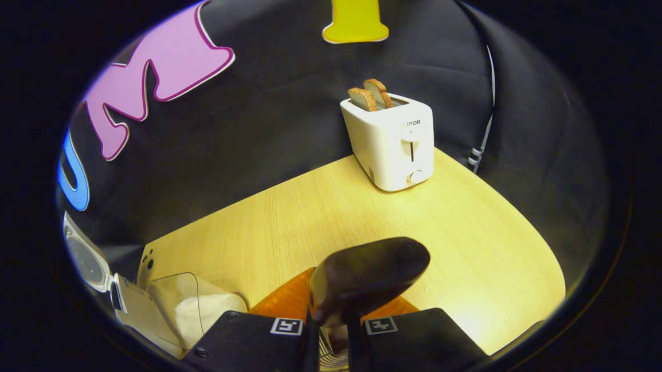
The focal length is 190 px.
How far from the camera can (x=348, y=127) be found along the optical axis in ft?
1.28

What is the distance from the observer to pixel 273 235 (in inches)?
13.48

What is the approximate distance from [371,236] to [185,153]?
40.3 centimetres

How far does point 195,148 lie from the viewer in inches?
11.61

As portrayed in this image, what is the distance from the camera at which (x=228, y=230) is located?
387mm

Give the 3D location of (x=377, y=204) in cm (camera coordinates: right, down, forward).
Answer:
(8.8, 3.8, 33.7)

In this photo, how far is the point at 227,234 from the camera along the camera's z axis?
1.238 ft

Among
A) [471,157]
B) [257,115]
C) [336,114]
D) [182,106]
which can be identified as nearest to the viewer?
[182,106]

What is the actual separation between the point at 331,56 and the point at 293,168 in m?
0.31

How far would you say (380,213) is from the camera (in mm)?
319

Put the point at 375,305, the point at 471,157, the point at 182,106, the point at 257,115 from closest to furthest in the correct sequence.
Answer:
the point at 375,305
the point at 182,106
the point at 257,115
the point at 471,157

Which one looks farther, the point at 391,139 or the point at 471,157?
the point at 471,157

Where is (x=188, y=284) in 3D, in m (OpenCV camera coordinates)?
(-0.250, 0.194, 0.204)

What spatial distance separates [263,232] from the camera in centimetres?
35.5

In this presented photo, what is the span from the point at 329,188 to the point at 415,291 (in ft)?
0.96

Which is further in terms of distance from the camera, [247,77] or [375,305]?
[247,77]

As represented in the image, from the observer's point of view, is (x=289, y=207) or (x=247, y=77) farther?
(x=289, y=207)

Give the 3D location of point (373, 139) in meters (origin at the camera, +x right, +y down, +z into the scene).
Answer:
(0.067, -0.084, 0.278)

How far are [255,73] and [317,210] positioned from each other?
32.3 cm

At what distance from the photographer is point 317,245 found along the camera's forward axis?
0.983ft

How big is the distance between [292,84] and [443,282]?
44.7cm

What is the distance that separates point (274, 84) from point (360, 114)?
6.70 inches

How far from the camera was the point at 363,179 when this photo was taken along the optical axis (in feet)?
1.32
